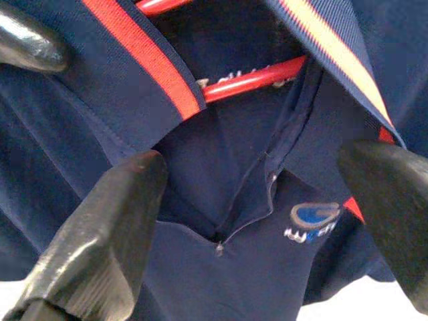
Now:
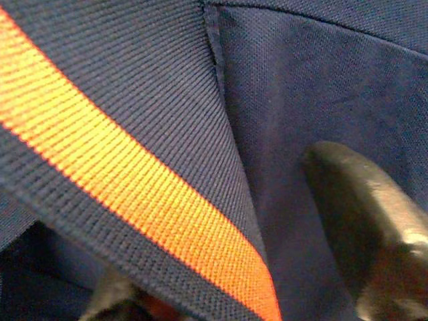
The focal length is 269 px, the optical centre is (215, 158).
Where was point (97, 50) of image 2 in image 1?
out of view
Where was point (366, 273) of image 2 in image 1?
on the gripper
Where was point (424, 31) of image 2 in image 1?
out of view
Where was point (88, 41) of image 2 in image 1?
out of view
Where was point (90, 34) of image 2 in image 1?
out of view
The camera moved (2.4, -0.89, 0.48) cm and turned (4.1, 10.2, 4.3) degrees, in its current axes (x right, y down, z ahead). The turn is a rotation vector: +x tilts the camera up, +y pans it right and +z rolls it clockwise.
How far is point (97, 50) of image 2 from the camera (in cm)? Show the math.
In image 1: out of view, so can't triangulate
Depth ≈ 5.6 cm
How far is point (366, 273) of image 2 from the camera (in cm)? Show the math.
In image 1: it moves with the camera, so can't triangulate
Depth ≈ 6.1 cm
